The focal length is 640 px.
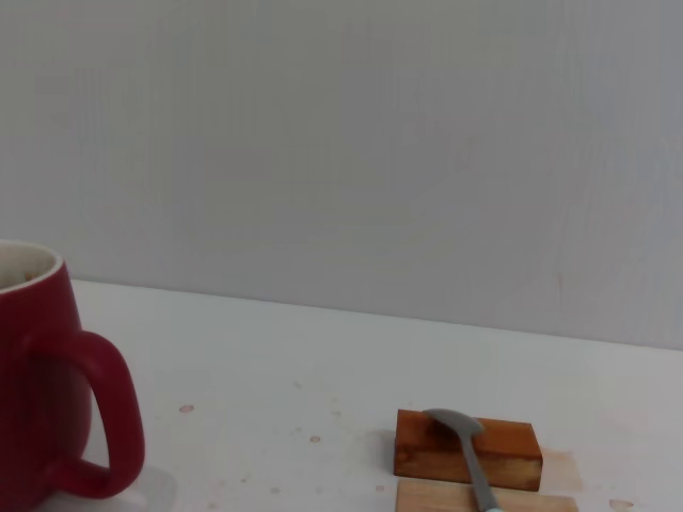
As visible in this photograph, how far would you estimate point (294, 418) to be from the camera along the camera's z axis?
1.033ft

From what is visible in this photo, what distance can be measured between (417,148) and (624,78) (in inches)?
4.93

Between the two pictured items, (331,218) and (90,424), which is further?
(331,218)

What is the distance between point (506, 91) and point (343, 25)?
106mm

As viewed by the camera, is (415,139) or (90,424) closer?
(90,424)

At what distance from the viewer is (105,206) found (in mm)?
469

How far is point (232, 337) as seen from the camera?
0.40 meters

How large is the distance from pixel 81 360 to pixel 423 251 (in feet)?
0.87

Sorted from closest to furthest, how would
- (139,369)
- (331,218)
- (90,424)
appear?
(90,424)
(139,369)
(331,218)

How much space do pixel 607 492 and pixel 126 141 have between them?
362mm

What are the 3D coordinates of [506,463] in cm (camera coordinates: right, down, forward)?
(6.3, 8.3, 26.2)

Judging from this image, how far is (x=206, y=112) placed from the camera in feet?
1.41

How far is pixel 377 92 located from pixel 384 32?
35 millimetres

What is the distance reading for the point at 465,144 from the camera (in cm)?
40.5

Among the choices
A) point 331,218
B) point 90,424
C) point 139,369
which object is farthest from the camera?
point 331,218

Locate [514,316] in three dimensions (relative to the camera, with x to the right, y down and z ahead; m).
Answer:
(0.113, 0.040, 0.439)

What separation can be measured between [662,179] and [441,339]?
16.6 cm

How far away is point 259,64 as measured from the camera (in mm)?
411

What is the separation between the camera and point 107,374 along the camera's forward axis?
20.9 centimetres

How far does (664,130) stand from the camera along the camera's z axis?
1.255 ft

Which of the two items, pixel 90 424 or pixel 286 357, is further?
pixel 286 357

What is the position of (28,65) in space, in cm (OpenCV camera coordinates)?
(-21.8, -13.1, 44.3)

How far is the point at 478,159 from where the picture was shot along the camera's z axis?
1.335 feet
